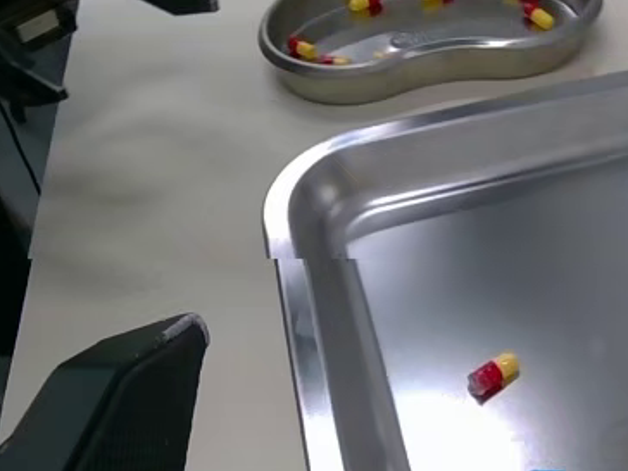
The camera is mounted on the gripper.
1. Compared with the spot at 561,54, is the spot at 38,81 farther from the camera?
nope
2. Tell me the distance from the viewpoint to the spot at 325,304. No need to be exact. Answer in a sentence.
It's about 25 cm away.
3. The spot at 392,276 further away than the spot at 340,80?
nope
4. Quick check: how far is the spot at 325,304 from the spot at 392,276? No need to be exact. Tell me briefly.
Roughly 3 cm in a straight line.
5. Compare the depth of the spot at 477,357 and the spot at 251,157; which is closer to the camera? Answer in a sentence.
The spot at 477,357 is closest.
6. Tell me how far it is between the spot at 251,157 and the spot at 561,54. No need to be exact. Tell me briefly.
About 16 cm, straight-line.
